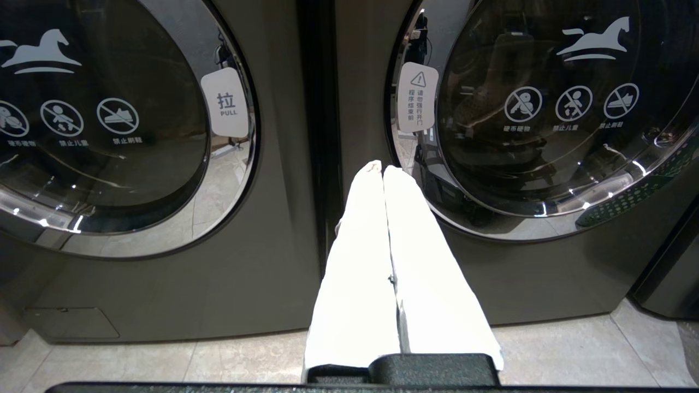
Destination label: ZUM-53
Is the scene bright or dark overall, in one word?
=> Bright
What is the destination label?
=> ZUM-53
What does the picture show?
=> A gripper with white fingers points toward two dark front-loading laundry machines standing side by side on a tiled floor.
How far is pixel (584, 314) from me, looking through this camera in centimetres? No need to be exact.
=> About 85 centimeters.
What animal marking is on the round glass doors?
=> Each door has a pale running horse logo on it.
Depth comparison between pixel (212, 283) and pixel (273, 176): which is farther?
=> Pixel (212, 283).
What's the depth to the floor at (546, 349) in centimetres? No need to be exact.
=> About 81 centimeters.
